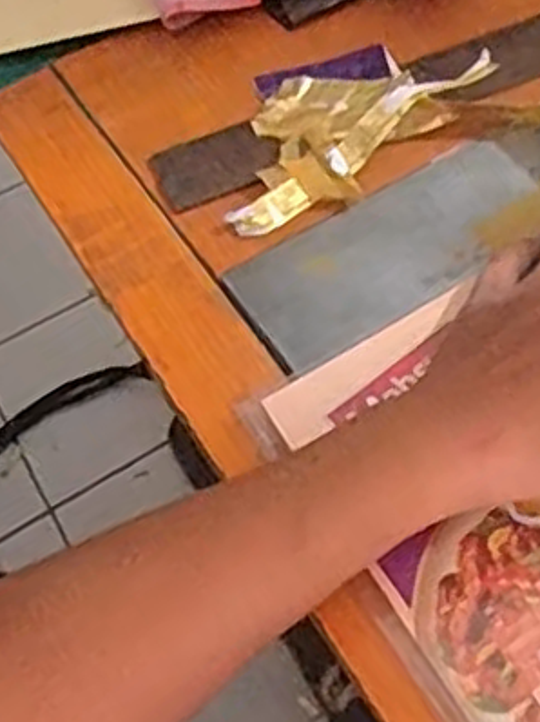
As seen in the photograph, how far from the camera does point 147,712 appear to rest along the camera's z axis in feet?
1.35

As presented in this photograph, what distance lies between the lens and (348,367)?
492 mm

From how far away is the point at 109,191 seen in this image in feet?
1.97

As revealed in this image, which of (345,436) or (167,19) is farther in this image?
(167,19)

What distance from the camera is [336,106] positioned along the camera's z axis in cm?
59.4

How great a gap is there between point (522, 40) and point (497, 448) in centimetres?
31.8

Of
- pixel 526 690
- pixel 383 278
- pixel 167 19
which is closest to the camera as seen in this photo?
pixel 526 690

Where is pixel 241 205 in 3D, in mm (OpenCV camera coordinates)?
(-14, -82, 568)

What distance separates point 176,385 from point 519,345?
17.2 centimetres

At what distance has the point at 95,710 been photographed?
16.06 inches

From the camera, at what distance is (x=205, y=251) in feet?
1.83

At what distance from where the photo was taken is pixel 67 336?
1636 millimetres

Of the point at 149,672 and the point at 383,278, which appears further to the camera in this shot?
the point at 383,278

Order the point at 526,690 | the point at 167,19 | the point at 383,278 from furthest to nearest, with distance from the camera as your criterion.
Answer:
the point at 167,19
the point at 383,278
the point at 526,690

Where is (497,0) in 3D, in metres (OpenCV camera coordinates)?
(0.137, -0.218, 0.621)

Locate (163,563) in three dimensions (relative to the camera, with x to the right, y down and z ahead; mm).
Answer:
(-37, 73, 410)

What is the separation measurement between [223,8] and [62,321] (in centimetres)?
106.6

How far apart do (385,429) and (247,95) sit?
288mm

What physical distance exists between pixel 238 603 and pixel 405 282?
189 mm

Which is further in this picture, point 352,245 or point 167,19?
point 167,19

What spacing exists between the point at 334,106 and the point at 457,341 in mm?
205

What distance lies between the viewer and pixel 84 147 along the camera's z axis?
628 millimetres

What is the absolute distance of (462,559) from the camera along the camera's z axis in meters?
0.43
